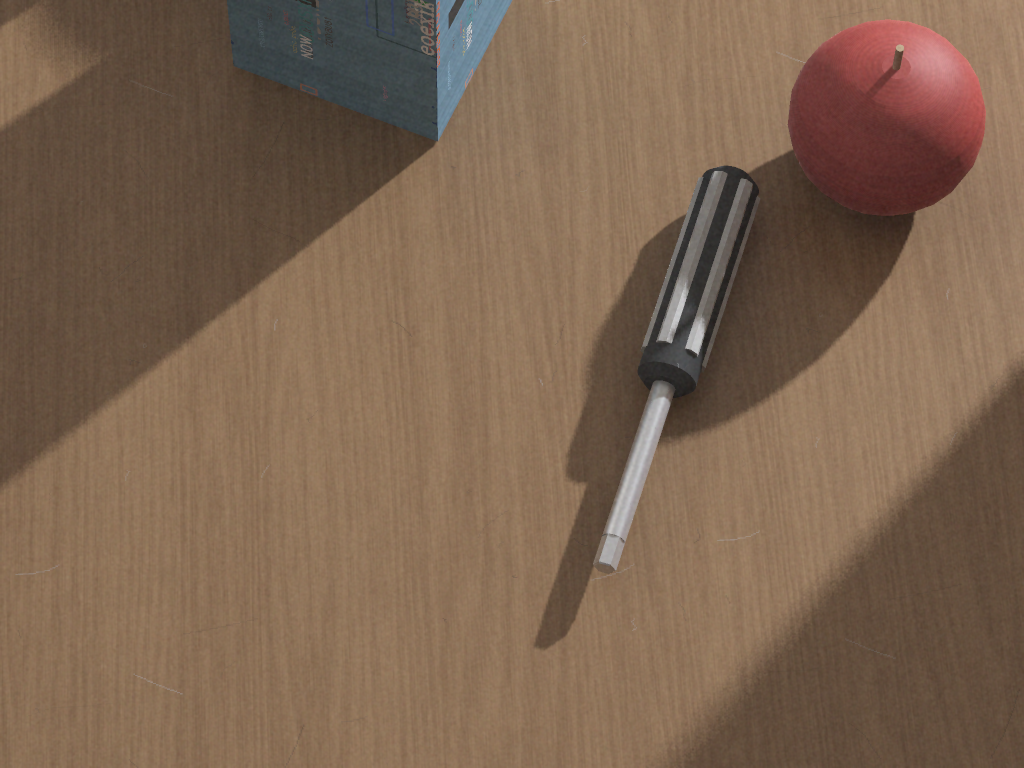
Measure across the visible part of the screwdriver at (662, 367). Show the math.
Physical span ~ 1.8 cm
Opposite edges: (641, 360), (697, 379)
Span in the image = sqrt((697 - 641)**2 + (379 - 360)**2) = 59 px
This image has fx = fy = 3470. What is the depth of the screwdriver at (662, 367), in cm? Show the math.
Distance = focal length * physical span / span in the image = 3470 * 1.8 / 59 = 105.9 cm
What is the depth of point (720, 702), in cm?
101.7
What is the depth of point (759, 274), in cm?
108.8
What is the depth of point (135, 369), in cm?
106.9
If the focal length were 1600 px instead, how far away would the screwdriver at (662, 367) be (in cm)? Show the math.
Distance = focal length * physical span / span in the image = 1600 * 1.8 / 59 = 48.8 cm
